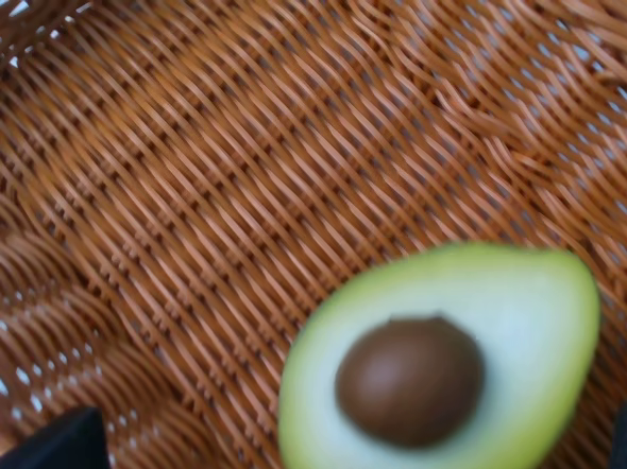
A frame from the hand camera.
The avocado is located four centimetres from the end effector's fingertips.
For pointing at the basket weave, the required shift in the wrist image is up.
The left/right displacement of the basket weave relative to the tool tip is five centimetres to the left.
Counting only the direction the gripper points, the basket weave is ahead of the jaw tips by eleven centimetres.
